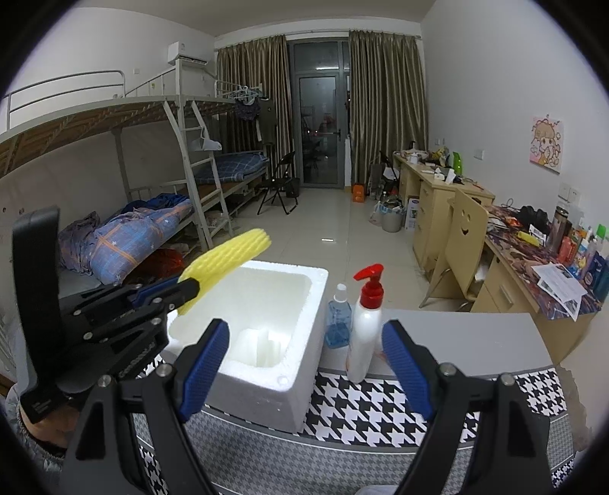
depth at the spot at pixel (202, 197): 2.05 meters.
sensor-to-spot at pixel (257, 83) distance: 2.85 meters.
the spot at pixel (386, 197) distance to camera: 2.46 meters.
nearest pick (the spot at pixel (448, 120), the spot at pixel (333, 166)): The spot at pixel (448, 120).
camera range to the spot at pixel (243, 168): 2.95 meters.
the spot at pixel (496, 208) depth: 1.00 meters.
